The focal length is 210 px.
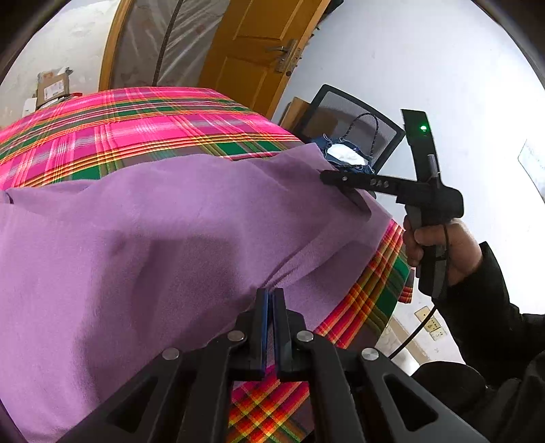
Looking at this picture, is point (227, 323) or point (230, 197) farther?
point (230, 197)

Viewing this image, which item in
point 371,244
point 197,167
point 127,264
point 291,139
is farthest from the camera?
point 291,139

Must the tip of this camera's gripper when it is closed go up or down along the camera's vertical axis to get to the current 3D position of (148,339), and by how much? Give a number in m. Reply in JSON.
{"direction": "down", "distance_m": 0.023}

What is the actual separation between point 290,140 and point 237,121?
11.5 centimetres

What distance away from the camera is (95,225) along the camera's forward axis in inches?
4.55

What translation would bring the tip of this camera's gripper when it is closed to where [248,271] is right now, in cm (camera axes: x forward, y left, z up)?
(1.4, 1.5, 1.2)

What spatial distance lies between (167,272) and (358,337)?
157 millimetres

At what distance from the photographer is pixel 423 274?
0.189 meters

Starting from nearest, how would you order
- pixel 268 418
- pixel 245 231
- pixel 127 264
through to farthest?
pixel 268 418 → pixel 127 264 → pixel 245 231

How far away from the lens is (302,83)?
0.939 m

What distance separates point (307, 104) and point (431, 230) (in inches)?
41.03

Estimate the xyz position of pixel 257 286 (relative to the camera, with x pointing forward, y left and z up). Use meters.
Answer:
(0.141, 0.009, -0.032)

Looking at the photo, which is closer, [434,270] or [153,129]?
[434,270]

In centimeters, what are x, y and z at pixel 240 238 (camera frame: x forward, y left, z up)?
(16.0, 2.3, 0.0)

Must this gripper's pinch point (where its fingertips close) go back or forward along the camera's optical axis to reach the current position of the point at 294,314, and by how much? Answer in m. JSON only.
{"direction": "back", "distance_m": 0.036}

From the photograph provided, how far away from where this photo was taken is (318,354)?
0.064 m

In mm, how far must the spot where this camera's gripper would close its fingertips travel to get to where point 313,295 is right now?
45

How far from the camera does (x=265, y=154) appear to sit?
0.991 feet

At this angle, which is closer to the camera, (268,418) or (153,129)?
(268,418)

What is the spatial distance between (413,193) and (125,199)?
25.4 cm

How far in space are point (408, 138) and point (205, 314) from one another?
0.238 meters

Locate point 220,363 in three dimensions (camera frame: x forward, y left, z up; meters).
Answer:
(0.060, 0.017, -0.042)

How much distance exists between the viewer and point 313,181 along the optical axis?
241 mm

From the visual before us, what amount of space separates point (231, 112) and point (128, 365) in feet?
1.596

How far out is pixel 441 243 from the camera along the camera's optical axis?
0.156m

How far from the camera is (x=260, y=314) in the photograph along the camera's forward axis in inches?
3.69

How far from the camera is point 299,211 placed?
208 millimetres
